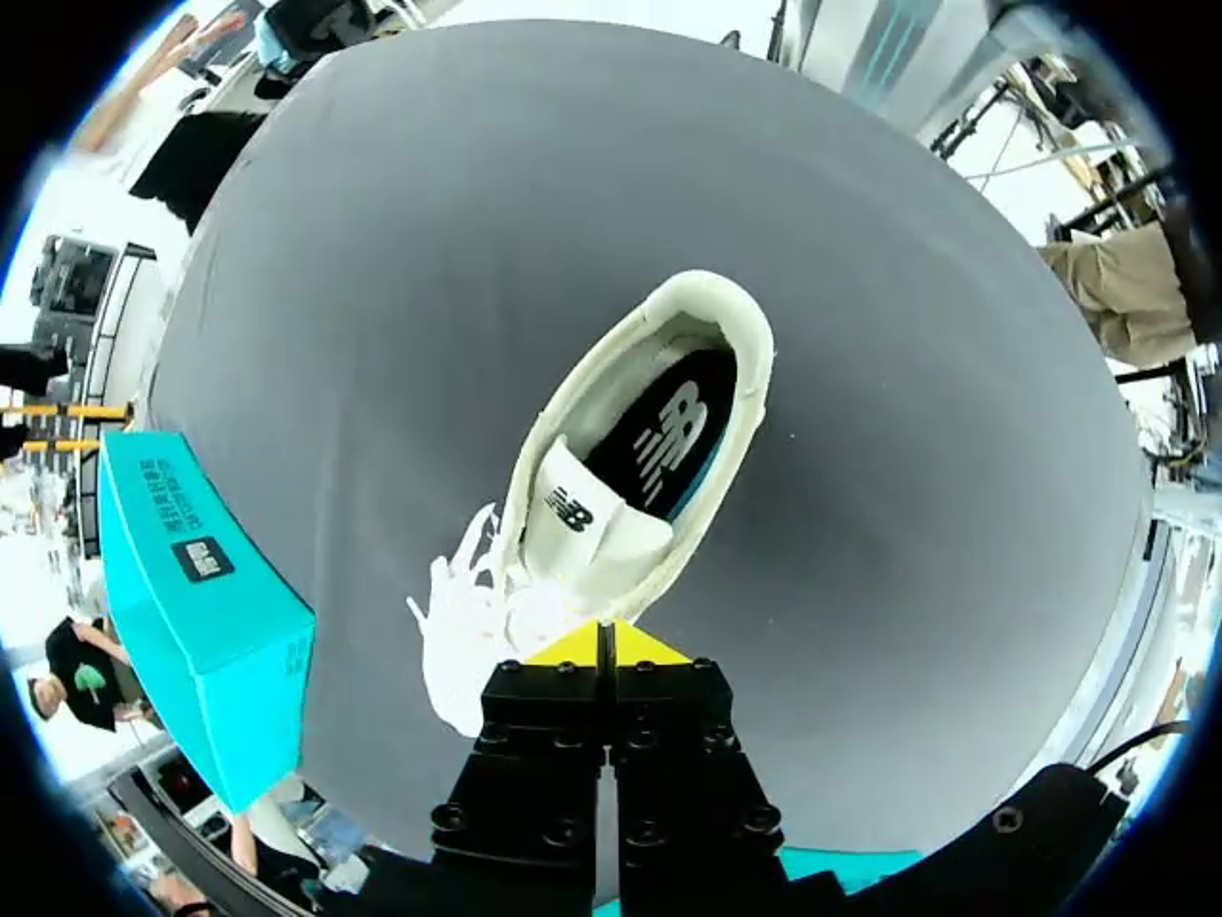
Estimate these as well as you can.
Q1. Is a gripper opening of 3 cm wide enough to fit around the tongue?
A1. Nope

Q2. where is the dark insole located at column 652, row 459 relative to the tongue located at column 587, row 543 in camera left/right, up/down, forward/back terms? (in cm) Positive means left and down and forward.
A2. [-2.8, -3.0, 5.6]

